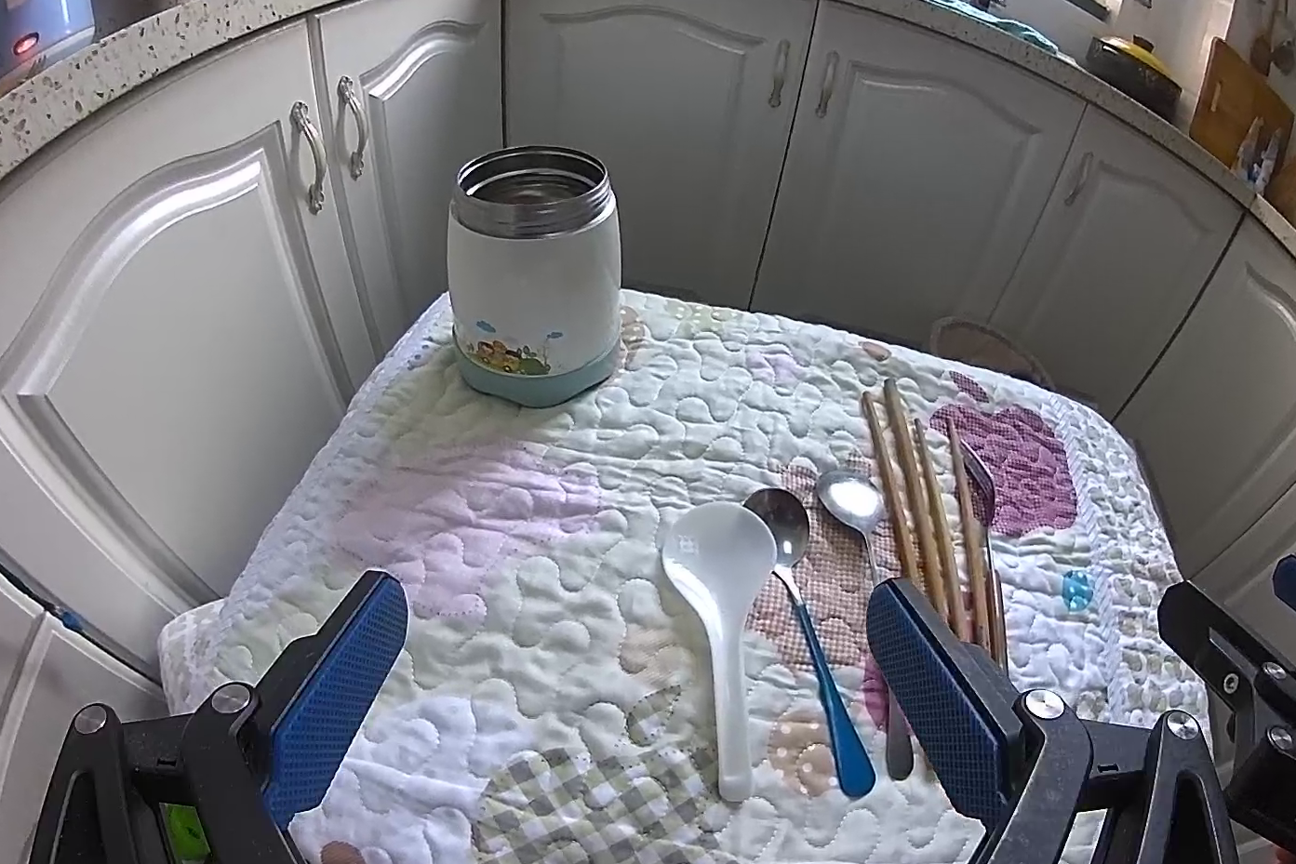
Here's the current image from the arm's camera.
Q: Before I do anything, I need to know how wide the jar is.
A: 9.4 cm
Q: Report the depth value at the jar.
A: 27.6 cm or so.
